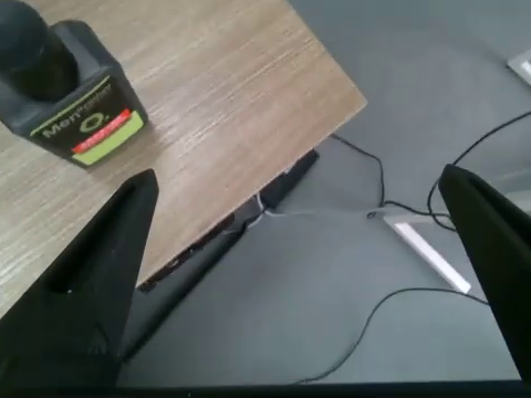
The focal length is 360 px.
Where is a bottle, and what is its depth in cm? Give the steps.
Position in the image: (52, 86)
Opposite edges: (6, 124), (82, 22)
Size in the image = sqrt((82 - 6)**2 + (124 - 22)**2) = 127 px
Real size ~ 6.2 cm
Distance from the camera = focal length * real size / size in the image = 360 * 6.2 / 127 = 17.6 cm
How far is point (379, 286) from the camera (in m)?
1.03
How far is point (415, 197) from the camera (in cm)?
112.4
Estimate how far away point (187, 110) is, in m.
0.29
